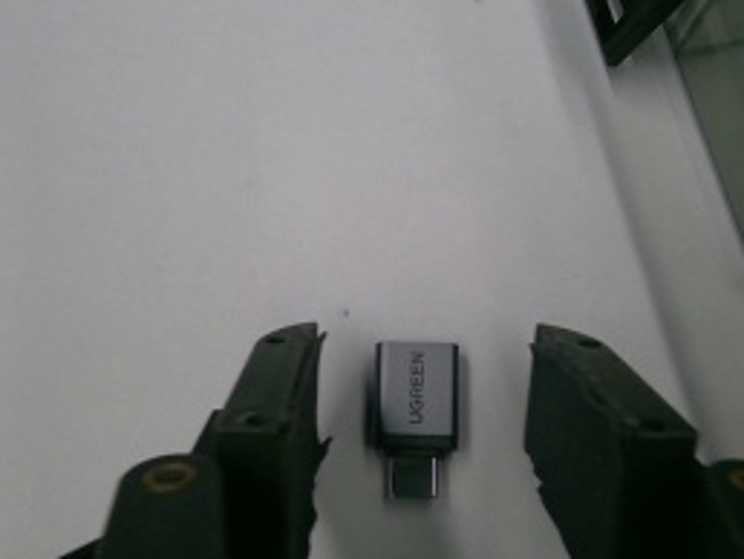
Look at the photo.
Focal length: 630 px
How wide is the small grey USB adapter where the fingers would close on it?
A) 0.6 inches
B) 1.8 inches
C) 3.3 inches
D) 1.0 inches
A
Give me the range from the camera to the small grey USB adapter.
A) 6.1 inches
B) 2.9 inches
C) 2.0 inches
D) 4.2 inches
D
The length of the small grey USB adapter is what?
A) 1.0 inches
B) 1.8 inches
A
